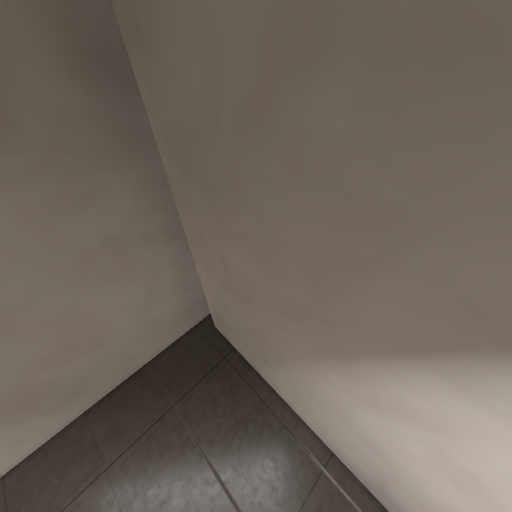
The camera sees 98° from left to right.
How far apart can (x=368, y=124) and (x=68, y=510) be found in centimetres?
238.6

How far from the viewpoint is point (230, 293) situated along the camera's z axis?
4.344ft

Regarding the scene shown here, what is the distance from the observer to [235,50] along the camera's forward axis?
0.48m

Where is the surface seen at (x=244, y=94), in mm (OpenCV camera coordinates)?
(-27, -378, 520)

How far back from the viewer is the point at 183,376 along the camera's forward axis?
184.6cm

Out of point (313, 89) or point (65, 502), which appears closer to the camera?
point (313, 89)

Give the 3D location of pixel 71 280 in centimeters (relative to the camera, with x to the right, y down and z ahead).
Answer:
(-96.7, 12.8, 116.5)

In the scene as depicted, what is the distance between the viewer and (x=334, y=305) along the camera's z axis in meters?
0.68

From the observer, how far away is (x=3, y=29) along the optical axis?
0.68 metres

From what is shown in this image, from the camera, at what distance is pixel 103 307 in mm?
1374

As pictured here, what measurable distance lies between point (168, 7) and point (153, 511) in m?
2.30

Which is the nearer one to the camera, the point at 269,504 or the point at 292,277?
the point at 292,277

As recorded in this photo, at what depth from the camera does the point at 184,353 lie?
1982 mm

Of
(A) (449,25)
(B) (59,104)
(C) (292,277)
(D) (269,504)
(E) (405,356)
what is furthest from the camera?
(D) (269,504)

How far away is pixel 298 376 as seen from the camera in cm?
122.0

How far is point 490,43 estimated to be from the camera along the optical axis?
0.25 m

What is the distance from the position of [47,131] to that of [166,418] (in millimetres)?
1861

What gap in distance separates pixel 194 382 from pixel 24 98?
75.34 inches

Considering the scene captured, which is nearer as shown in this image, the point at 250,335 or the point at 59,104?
the point at 59,104

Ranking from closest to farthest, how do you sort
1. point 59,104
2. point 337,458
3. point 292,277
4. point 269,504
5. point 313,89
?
point 313,89, point 292,277, point 59,104, point 269,504, point 337,458

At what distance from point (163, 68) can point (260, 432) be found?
205.4 cm

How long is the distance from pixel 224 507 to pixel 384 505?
937 mm

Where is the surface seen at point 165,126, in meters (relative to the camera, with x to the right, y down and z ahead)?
(-0.351, -0.502, 0.861)
